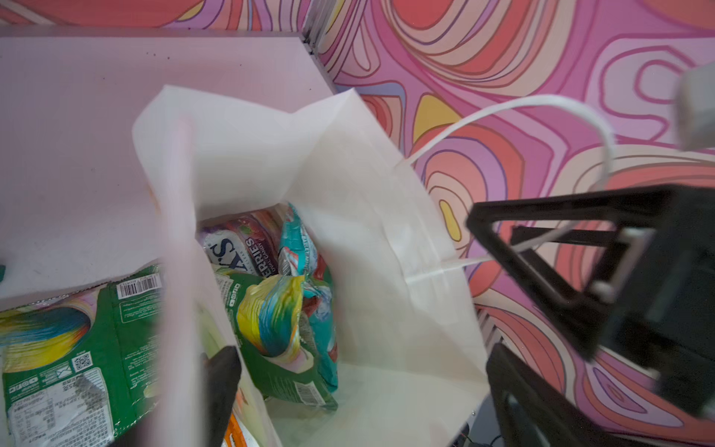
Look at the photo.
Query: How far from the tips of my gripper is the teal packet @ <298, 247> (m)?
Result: 0.176 meters.
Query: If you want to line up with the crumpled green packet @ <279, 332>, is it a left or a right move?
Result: Left.
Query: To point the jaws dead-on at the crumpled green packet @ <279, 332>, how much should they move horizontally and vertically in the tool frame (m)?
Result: Left 0.057 meters, down 0.060 meters.
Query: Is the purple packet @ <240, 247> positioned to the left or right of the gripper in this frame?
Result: Left.
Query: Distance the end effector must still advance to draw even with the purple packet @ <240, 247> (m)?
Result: 0.164 meters.
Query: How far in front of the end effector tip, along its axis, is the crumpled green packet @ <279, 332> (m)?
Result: 0.066 meters.
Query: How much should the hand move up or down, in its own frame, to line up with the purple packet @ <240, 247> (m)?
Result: Down 0.055 meters.
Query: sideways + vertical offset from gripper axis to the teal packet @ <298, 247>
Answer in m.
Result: Left 0.060 meters, down 0.051 meters.
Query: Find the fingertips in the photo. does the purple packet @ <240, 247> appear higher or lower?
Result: Higher.
